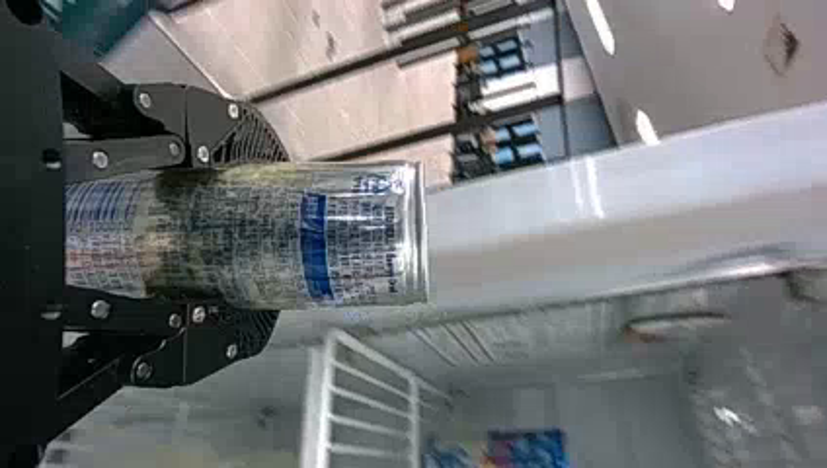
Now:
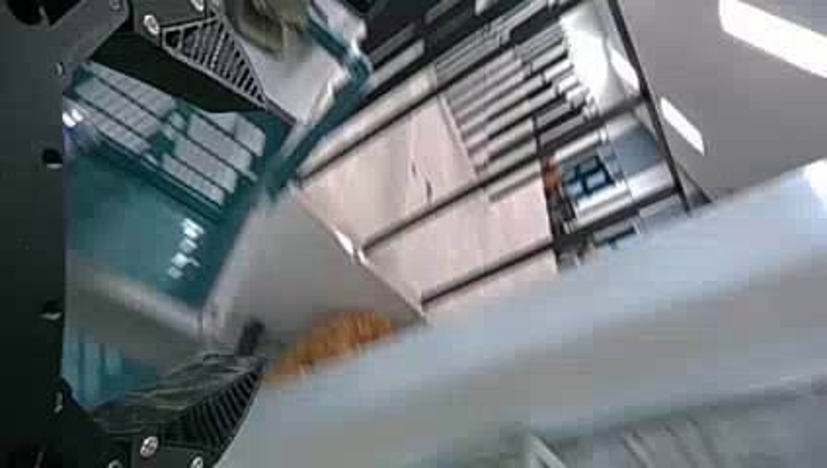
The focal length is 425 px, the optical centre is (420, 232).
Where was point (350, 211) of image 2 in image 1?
[234, 56]
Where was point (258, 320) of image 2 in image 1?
hidden
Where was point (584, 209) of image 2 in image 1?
[490, 92]
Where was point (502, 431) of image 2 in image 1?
[317, 316]
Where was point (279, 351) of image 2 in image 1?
hidden
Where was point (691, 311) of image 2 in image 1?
[455, 253]
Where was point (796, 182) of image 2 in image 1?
[553, 167]
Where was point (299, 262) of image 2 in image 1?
hidden
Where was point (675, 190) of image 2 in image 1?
[560, 99]
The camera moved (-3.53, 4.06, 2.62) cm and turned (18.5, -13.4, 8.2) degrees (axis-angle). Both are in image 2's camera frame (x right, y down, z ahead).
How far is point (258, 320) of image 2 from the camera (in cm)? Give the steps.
Same point in image 1: hidden, so can't triangulate
Depth by eye ≈ 130.1 cm
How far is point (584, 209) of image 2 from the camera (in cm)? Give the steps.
Same point in image 1: (490, 92)
Lens distortion: small
With the camera's turn undone = (490, 92) rotated by (-18.5, 13.4, -8.2) degrees = (580, 214)
Disparity in y = 214 − 209 = 5 px, too small to triangulate
Depth by eye ≈ 512.3 cm
